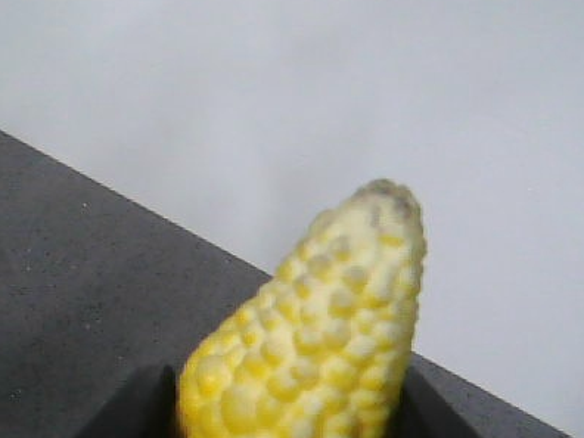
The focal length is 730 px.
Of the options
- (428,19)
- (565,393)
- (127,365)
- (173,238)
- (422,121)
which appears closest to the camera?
(428,19)

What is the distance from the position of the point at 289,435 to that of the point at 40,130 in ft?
2.637

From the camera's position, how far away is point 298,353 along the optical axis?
0.096 metres

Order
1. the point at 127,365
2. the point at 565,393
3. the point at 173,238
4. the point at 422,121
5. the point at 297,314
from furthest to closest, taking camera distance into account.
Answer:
the point at 173,238 → the point at 127,365 → the point at 565,393 → the point at 422,121 → the point at 297,314

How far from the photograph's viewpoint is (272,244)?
70.2 cm

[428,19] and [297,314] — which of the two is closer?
[297,314]

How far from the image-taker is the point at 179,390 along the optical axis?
0.363ft

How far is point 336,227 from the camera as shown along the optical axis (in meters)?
0.100

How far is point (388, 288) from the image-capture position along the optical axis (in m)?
0.096

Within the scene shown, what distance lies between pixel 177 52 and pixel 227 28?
6.6cm

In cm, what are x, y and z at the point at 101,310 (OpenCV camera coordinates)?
(-17.9, 8.5, 68.2)

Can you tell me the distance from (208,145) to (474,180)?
0.258 m

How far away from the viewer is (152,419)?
9.9cm

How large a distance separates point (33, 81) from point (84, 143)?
85mm

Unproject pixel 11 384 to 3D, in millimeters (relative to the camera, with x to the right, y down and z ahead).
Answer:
(-238, 140, 617)

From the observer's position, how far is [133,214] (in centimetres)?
78.4

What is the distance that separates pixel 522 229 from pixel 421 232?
1.498 ft

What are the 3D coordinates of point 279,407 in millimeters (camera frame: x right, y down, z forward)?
(-2, 25, 95)

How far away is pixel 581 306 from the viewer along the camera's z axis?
0.538 m

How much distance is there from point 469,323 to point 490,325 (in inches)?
0.73

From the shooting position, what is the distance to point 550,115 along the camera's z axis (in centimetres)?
47.6

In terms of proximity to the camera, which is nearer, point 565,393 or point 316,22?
point 316,22

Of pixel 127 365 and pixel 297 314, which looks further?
pixel 127 365
